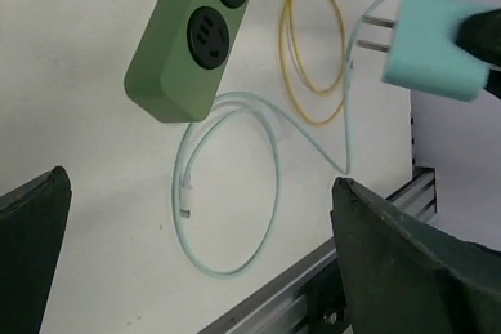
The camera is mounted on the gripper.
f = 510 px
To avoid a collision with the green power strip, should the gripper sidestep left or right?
right
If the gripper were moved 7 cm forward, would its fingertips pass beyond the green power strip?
Nope.
